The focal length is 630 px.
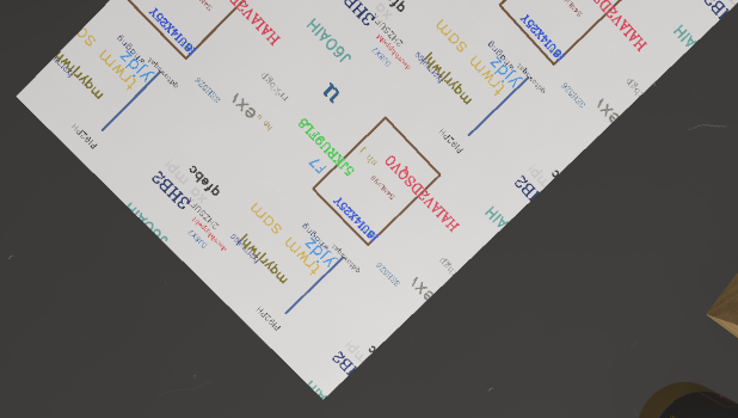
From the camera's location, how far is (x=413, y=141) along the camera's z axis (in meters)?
0.31

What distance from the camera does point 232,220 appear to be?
30.7 cm

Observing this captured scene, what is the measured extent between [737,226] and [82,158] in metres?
0.33

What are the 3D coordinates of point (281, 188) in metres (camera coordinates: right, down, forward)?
(-0.043, -0.010, 0.309)

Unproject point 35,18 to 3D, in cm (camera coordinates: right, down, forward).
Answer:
(-15.8, -9.0, 29.6)

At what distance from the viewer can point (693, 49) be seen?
323 millimetres

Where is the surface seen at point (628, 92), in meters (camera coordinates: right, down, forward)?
(0.126, -0.056, 0.321)

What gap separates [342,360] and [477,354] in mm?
68

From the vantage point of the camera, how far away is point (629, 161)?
32.3cm

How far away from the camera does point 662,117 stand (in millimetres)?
323

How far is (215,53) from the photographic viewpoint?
303 millimetres

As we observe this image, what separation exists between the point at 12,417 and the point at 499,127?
28.2 centimetres

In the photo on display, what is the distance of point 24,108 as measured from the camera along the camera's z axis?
0.30 meters

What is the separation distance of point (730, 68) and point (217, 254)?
26.7 cm

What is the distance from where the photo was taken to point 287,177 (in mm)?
309

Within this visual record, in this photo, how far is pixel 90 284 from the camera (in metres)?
0.30
